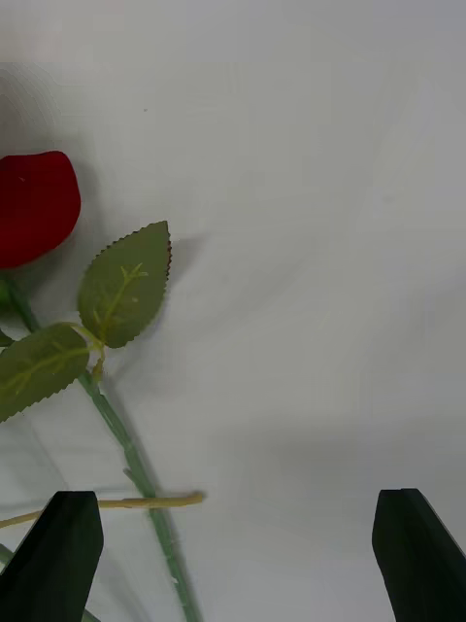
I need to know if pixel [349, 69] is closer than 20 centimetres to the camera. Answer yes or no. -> Yes.
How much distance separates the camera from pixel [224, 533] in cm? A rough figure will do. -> 19
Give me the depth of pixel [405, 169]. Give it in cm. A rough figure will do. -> 15
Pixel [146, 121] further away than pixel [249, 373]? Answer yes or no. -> No.
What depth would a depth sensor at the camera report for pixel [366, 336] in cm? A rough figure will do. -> 16
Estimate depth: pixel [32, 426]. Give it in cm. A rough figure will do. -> 18
